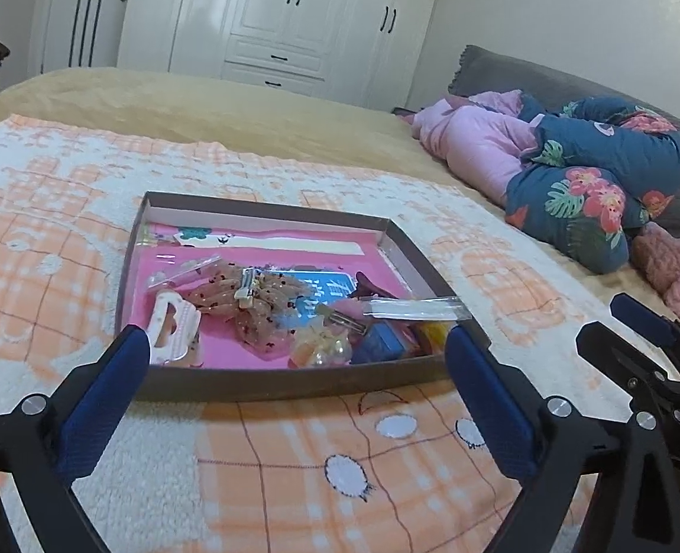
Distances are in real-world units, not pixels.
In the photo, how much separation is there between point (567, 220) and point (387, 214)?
45.6 centimetres

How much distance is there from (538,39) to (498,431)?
2406 mm

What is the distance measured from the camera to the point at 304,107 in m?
1.30

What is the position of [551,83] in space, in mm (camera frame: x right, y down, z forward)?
(1145, -939, 1473)

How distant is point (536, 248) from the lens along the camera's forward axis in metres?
0.67

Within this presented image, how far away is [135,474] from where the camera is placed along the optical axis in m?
0.16

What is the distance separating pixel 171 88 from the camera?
1.04m

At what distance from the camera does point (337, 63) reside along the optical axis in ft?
8.20

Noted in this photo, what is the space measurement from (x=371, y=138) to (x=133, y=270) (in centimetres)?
103.0

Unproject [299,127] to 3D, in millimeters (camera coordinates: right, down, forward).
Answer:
(-109, -419, 966)

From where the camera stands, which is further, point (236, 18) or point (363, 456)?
point (236, 18)

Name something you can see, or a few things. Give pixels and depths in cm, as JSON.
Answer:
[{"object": "orange-and-white blanket", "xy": [296, 475], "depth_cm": 19.6}, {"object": "box", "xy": [296, 383], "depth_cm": 23.0}]

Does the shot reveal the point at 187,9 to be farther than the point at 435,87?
No

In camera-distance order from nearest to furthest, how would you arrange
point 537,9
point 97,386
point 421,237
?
point 97,386, point 421,237, point 537,9

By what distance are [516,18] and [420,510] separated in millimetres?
2596

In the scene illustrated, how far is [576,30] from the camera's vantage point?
1360 millimetres

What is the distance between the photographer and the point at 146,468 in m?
0.16

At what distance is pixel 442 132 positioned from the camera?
1.08m
